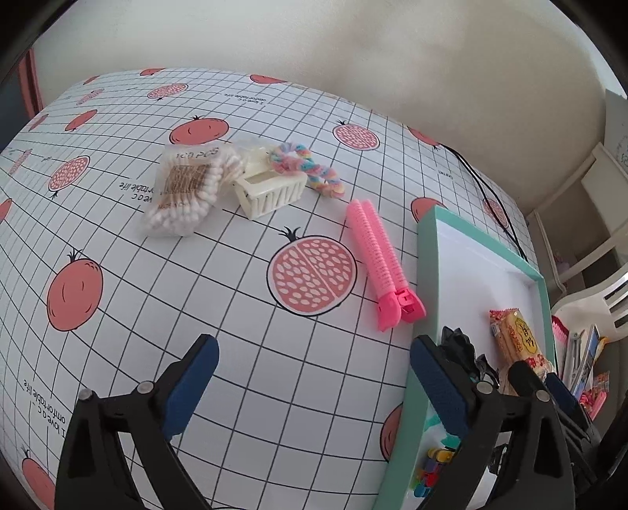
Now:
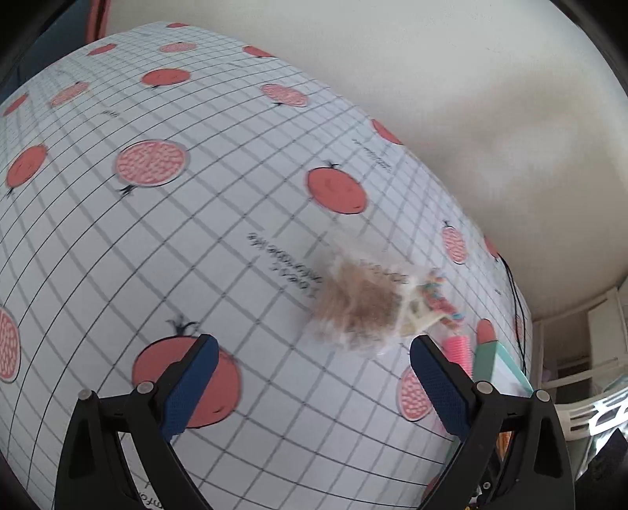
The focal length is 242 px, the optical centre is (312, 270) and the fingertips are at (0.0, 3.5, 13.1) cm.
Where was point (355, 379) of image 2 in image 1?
[202, 266]
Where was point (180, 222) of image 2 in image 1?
[80, 196]
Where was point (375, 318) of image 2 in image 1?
[185, 189]
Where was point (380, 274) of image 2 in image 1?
[193, 157]
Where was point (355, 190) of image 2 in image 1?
[215, 126]
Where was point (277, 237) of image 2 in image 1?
[139, 178]
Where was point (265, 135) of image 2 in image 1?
[143, 123]
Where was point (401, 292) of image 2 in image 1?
[210, 162]
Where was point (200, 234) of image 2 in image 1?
[90, 197]
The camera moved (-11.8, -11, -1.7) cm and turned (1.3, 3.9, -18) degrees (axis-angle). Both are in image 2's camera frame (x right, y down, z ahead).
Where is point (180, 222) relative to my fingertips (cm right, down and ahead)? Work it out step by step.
In image 1: (80, 196)
Lens distortion: too large to triangulate
Depth ≈ 15.7 cm
Right of the camera ≈ -9.7 cm
Down from the camera ≈ -3.5 cm
From the fingertips = (right, down, depth) - fingertips = (-9.7, -3.5, 15.7) - (0.0, 3.5, 13.1) = (-9.7, -7.0, 2.6) cm
Is that point where the fingertips would close? no
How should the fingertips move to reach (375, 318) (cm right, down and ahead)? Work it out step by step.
In image 1: (185, 189)
Lens distortion: too large to triangulate
Depth ≈ 15.4 cm
Right of the camera ≈ 4.1 cm
Down from the camera ≈ 3.2 cm
From the fingertips = (right, down, depth) - fingertips = (4.1, 3.2, 15.4) - (0.0, 3.5, 13.1) = (4.1, -0.3, 2.3) cm
Is that point where the fingertips would close? no
